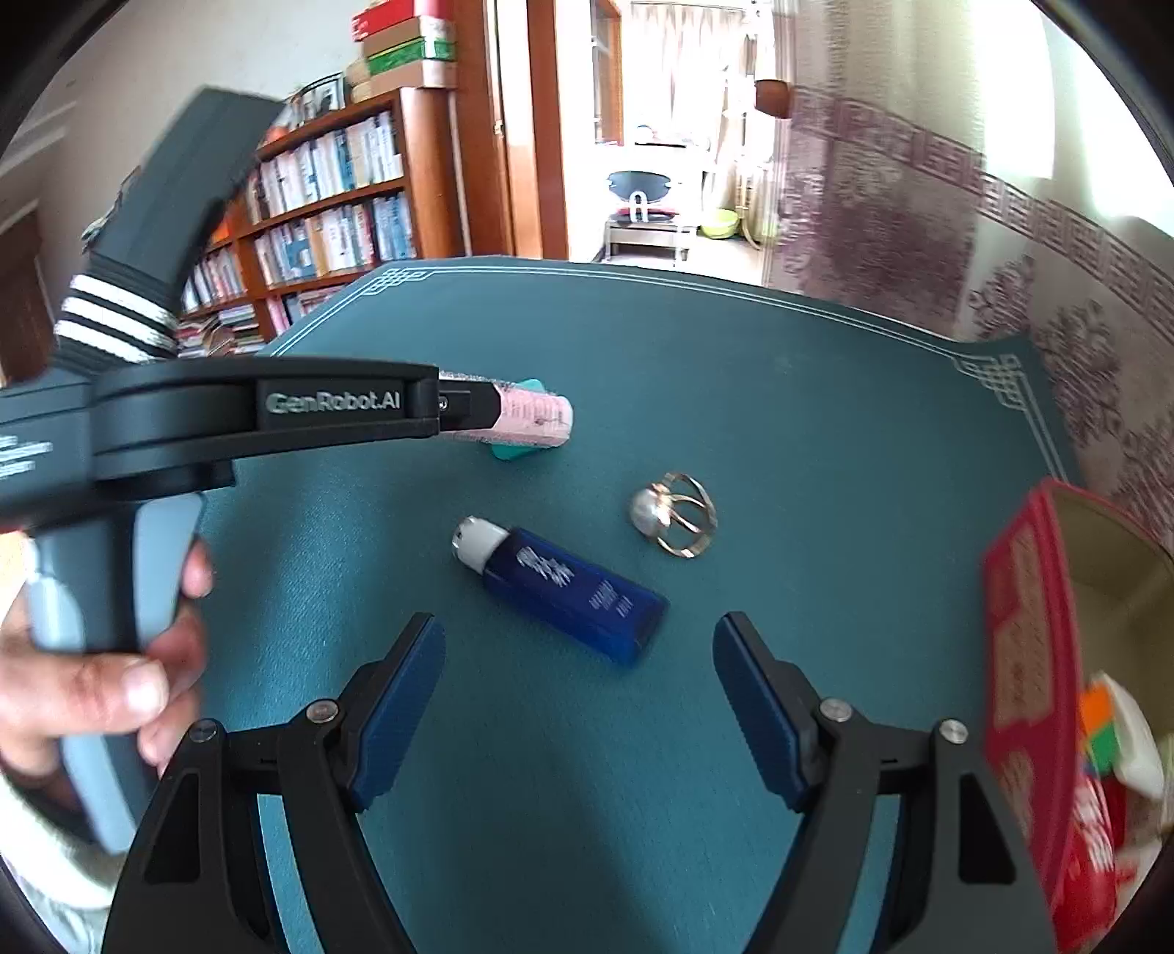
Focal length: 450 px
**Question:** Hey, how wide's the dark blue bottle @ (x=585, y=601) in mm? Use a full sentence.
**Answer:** For the dark blue bottle @ (x=585, y=601), the width is 26 millimetres.

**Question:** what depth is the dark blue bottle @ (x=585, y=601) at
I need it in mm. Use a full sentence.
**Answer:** The distance between the lens and the dark blue bottle @ (x=585, y=601) is 154 millimetres.

